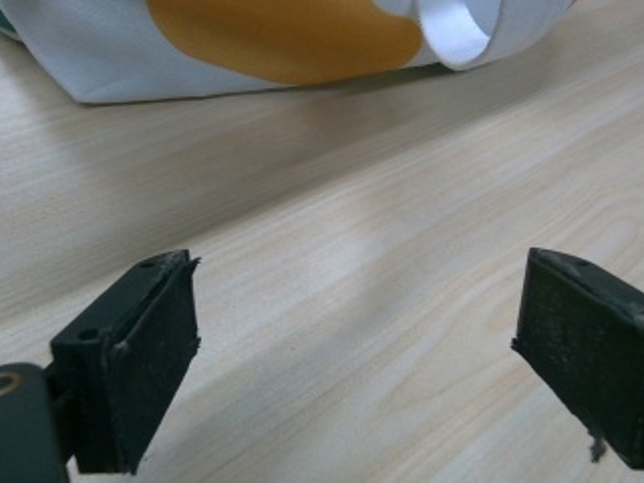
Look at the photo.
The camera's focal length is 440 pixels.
Relative to the camera, is the point at (264,280) nearer than the point at (496,93)? Reply YES or NO.
YES
Depth reading at the point at (349,254) (meters)? Leave out the unit.
0.16
Which lies at the greater depth: the point at (596,198) or the point at (162,232)?
point at (596,198)
Can you tell how far the point at (373,274) is from the camera (meters)? Leave out the unit.
0.16
What depth does the camera see the point at (258,361) at (meters)? Leave out the unit.
0.13
Can you measure the point at (162,232) to the point at (264,280) (meters)? Leave out the unit.
0.04
